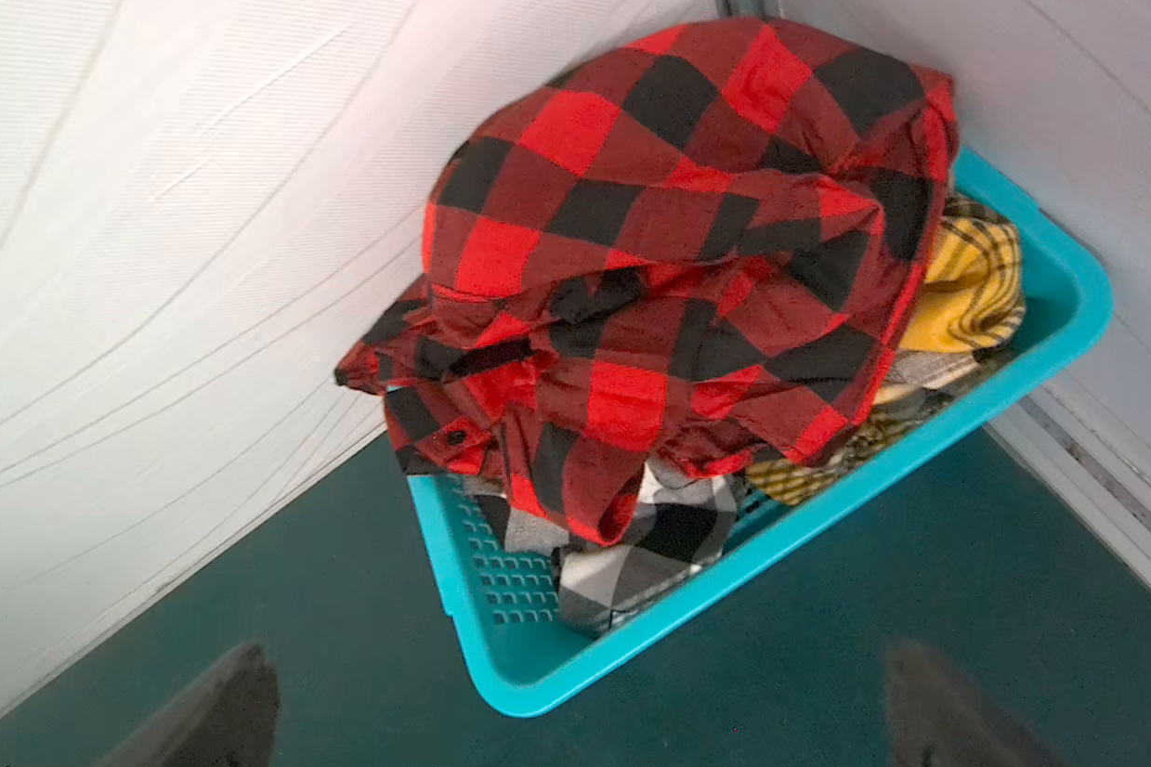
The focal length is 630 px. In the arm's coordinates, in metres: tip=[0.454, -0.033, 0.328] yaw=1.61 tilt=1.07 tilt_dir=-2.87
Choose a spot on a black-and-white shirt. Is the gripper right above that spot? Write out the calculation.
Black-and-white shirt: at (623, 568)
Going straight down, the gripper lands at: (785, 719)
Error right in the image ≈ -0.065 m
Error up in the image ≈ 0.068 m
Image right, in the arm's axes = (cos(yaw), sin(yaw)) = (cos(1.61), sin(1.61)) = (-0.039, 0.999)
Image up, in the arm's axes = (-sin(yaw), cos(yaw)) = (-0.999, -0.039)
Move = error right × image right + error up × image up = -0.065 × (-0.039, 0.999) + 0.068 × (-0.999, -0.039) = (-0.065, -0.068) m
Target = tip + move = (0.454, -0.033) + (-0.065, -0.068) = (0.389, -0.101) m
Length of the move = √((-0.065)² + (-0.068)²) = 0.094 m
Lined up (within 0.02 m)? 0.094 ≥ 0.02, so no
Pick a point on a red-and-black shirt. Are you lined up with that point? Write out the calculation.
Red-and-black shirt: at (673, 217)
Going straight down, the gripper lands at: (785, 719)
Error right in the image ≈ 0.004 m
Error up in the image ≈ 0.188 m
Image right, in the arm's axes = (cos(yaw), sin(yaw)) = (cos(1.61), sin(1.61)) = (-0.039, 0.999)
Image up, in the arm's axes = (-sin(yaw), cos(yaw)) = (-0.999, -0.039)
Move = error right × image right + error up × image up = 0.004 × (-0.039, 0.999) + 0.188 × (-0.999, -0.039) = (-0.188, -0.003) m
Target = tip + move = (0.454, -0.033) + (-0.188, -0.003) = (0.266, -0.036) m
Length of the move = √((-0.188)² + (-0.003)²) = 0.188 m
Lined up (within 0.02 m)? 0.188 ≥ 0.02, so no
